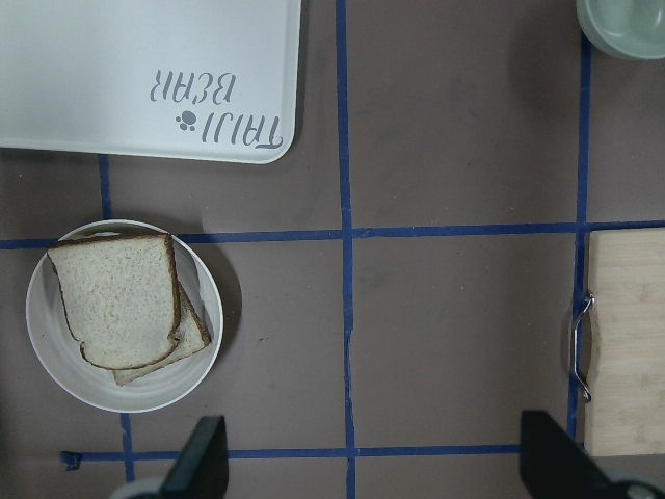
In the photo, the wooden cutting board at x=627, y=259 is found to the right of the gripper.
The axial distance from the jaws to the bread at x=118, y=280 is 30.3 cm.
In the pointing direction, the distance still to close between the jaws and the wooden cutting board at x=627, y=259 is 32.0 cm.
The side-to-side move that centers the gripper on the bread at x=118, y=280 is 21.9 cm left.
